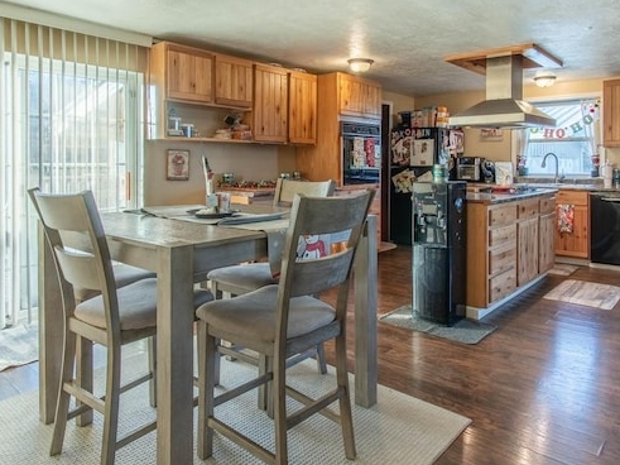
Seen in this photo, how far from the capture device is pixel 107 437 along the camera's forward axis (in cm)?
174

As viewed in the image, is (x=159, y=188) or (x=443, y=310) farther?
(x=159, y=188)

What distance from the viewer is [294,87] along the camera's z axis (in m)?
5.50

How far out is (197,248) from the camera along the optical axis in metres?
1.63

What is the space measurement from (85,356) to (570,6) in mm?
3681

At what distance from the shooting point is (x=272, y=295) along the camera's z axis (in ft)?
6.74

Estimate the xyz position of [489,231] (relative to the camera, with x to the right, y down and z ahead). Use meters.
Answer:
(1.35, 0.00, 3.71)

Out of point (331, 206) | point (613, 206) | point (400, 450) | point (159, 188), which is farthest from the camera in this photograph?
point (613, 206)

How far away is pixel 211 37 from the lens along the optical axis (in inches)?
172

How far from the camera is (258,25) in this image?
4008mm

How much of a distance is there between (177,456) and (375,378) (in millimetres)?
1080

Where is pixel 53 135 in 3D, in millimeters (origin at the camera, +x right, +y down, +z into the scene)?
(-1910, -720, 3807)

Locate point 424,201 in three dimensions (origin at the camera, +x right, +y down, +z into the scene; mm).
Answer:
(842, -226, 3633)

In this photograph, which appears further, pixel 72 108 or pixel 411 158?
pixel 411 158

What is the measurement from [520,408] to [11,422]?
2.34 meters

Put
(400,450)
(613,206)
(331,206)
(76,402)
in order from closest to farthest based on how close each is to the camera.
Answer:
(331,206), (400,450), (76,402), (613,206)

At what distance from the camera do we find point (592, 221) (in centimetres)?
569

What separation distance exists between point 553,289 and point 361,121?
9.41 ft

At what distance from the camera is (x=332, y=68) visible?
568 centimetres

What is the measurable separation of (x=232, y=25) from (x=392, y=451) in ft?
11.0

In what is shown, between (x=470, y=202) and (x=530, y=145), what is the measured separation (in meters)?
3.71

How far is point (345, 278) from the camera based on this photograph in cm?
192

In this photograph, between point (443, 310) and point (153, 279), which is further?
point (443, 310)
